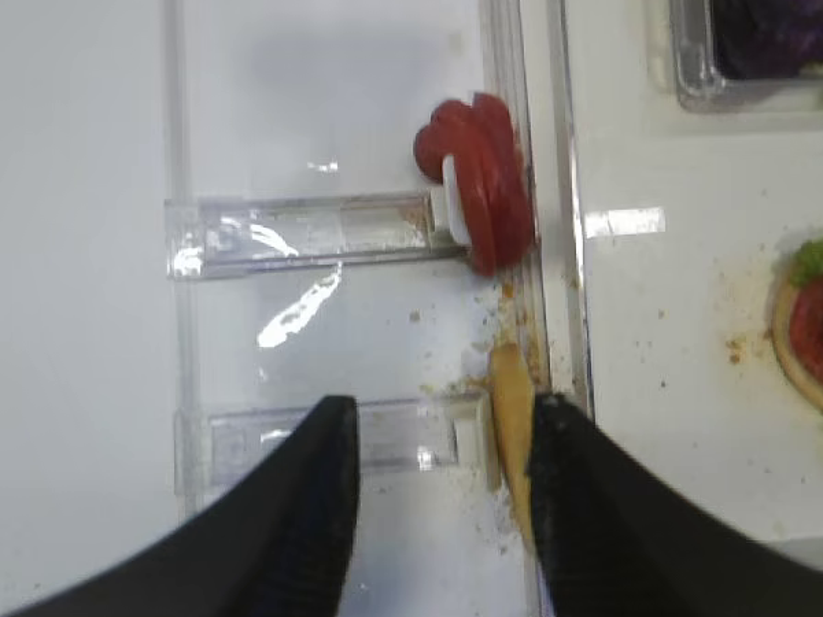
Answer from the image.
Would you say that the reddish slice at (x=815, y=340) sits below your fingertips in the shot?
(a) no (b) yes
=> (a) no
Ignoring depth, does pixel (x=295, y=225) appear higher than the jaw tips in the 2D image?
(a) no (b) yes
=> (b) yes
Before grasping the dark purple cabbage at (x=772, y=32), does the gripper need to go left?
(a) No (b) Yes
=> (a) No
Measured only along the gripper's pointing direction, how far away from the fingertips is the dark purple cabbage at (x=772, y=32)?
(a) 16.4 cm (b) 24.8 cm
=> (b) 24.8 cm
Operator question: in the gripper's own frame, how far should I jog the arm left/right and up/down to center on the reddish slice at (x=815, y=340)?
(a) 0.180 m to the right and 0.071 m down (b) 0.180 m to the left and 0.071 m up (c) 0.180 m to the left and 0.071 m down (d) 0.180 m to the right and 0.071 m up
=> (a) 0.180 m to the right and 0.071 m down
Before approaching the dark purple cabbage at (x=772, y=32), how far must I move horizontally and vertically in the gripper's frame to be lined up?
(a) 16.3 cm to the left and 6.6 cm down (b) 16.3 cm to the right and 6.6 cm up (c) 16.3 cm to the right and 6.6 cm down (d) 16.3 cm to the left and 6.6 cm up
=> (b) 16.3 cm to the right and 6.6 cm up
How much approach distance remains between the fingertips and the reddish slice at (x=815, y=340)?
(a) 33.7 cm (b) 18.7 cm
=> (b) 18.7 cm
